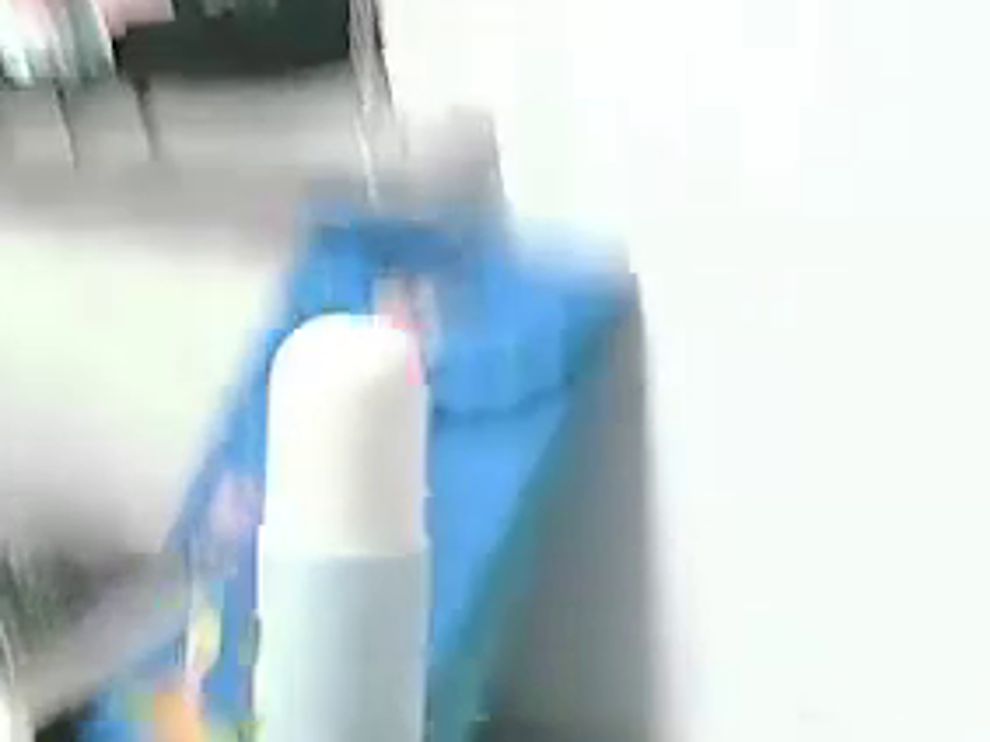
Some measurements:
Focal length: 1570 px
**Looking at the white cap @ x=348, y=400, how wide is it? Give it in cm. Reply in plain English.**
A grasp on the white cap @ x=348, y=400 requires a jaw opening of about 1.2 centimetres.

**Longest side of the white cap @ x=348, y=400 — how long? Give it in cm. Reply in plain English.**
Measured end to end, the white cap @ x=348, y=400 is approximately 1.8 centimetres.

**Work out which of the white cap @ x=348, y=400 and the blue gift bag is closer to the camera. Reply in plain English.**
Looking at the white cap @ x=348, y=400 and the blue gift bag, the camera sits closer to the white cap.

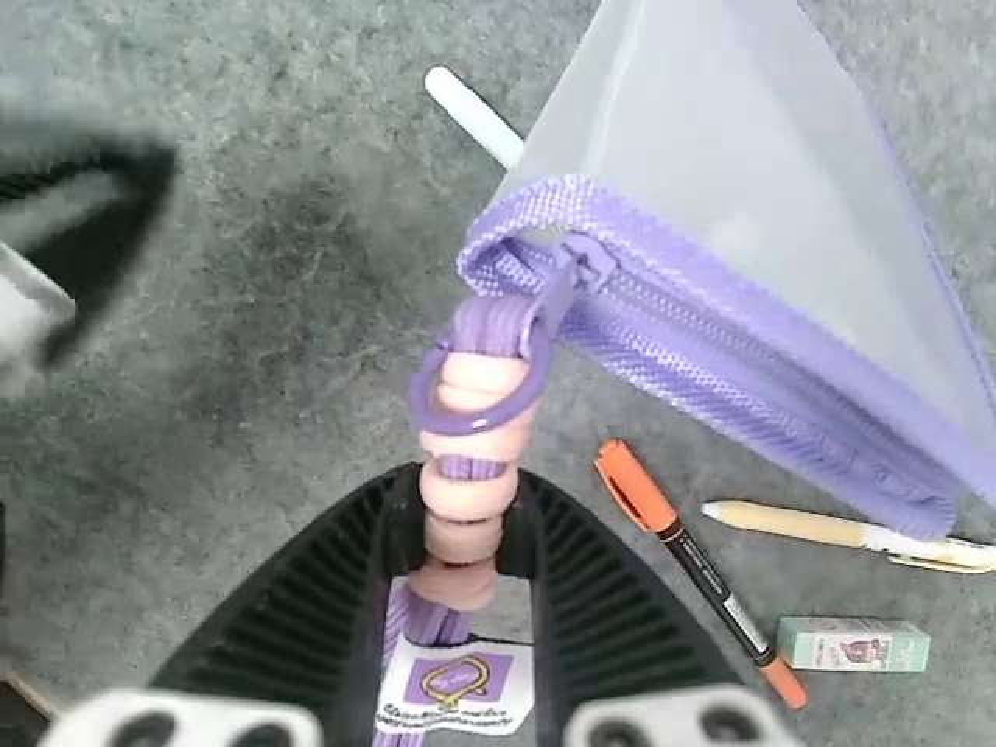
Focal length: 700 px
**Looking at the small green eraser, how wide is it? Give it in cm. Reply in plain English.**
A grasp on the small green eraser requires a jaw opening of about 2.1 centimetres.

**Longest side of the small green eraser — how long? Give it in cm. Reply in plain English.**
Measured end to end, the small green eraser is approximately 6.1 centimetres.

